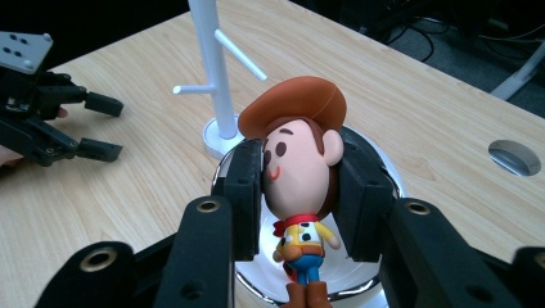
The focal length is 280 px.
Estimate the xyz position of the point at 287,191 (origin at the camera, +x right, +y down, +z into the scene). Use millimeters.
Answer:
(5, 12, 90)

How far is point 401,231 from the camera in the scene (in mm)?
65

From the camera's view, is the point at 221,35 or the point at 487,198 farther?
the point at 487,198

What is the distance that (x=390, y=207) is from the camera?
0.08 m

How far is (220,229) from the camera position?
0.207ft

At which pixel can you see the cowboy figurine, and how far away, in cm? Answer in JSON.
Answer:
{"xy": [300, 193], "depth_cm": 8.9}

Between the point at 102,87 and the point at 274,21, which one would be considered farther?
the point at 274,21

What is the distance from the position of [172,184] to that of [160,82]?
0.18 meters

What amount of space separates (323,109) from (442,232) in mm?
57

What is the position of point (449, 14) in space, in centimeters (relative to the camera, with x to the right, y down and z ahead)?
(99.4, -78.1, 155.4)

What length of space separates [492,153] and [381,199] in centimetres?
32.9

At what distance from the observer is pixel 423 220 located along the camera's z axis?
0.07 metres

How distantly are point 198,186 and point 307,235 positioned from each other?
0.23 meters

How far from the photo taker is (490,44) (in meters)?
1.47

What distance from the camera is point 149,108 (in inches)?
14.61

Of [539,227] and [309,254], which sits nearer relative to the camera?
[309,254]

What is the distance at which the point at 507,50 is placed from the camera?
142.8cm

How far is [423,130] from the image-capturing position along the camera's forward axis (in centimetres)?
33.0
